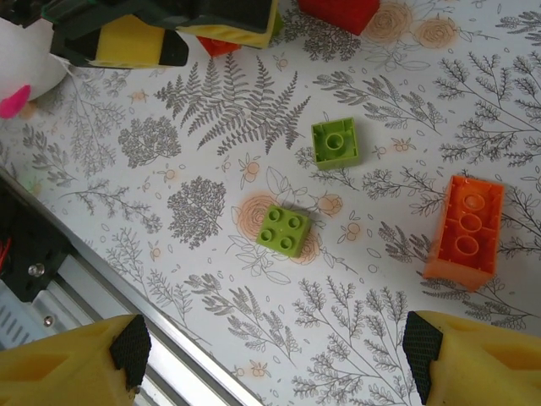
<question>Which is nearer the left edge of the frame, the orange lego located at 465,245 or the green lego located at 284,230?</question>
<answer>the green lego</answer>
<question>Would moving the red lego located at 352,16 a bit to the left, as the camera sees it, bring it sideways closer to the orange lego located at 465,245?</question>
<answer>no</answer>
<question>If I push the red lego located at 352,16 from its left side, will it move toward the centre or away from the centre of the photo?</question>
<answer>away from the centre</answer>
<question>If this photo were rotated 180 degrees, which would then sit nearer the top edge, the red lego located at 352,16 or the orange lego located at 465,245?</question>
<answer>the orange lego</answer>
